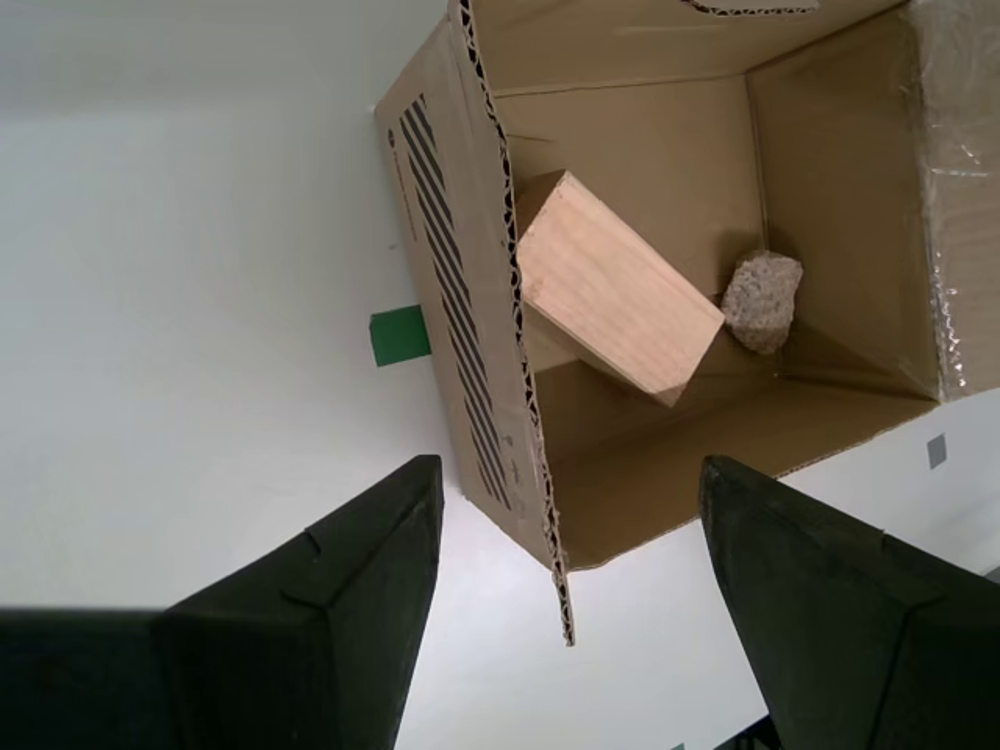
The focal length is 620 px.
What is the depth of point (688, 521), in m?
0.27
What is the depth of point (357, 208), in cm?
30.5
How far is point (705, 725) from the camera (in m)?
0.45
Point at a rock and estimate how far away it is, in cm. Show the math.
Position in the image: (758, 303)
Edges: (747, 346), (775, 253)
Size in pixels = sqrt((775 - 747)**2 + (346 - 253)**2) = 97 px
Real size ~ 6.2 cm
Distance from the camera = focal length * real size / size in pixels = 620 * 6.2 / 97 = 39.6 cm
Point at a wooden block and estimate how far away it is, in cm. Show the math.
Position in the image: (636, 321)
Edges: (564, 336), (647, 245)
Size in pixels = sqrt((647 - 564)**2 + (336 - 245)**2) = 123 px
Real size ~ 6.5 cm
Distance from the camera = focal length * real size / size in pixels = 620 * 6.5 / 123 = 32.8 cm
